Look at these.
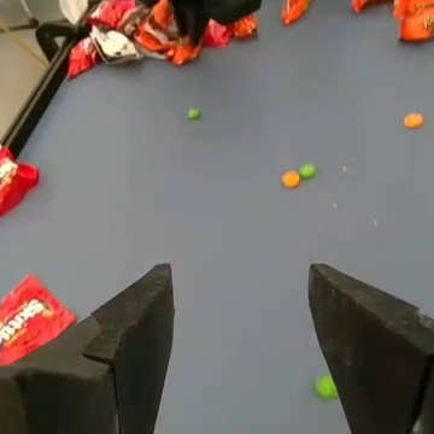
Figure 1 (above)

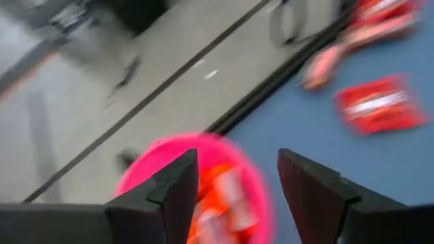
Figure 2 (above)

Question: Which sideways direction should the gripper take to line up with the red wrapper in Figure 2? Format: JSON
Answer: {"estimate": "right"}

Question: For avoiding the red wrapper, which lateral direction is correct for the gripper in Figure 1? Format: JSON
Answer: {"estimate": "right"}

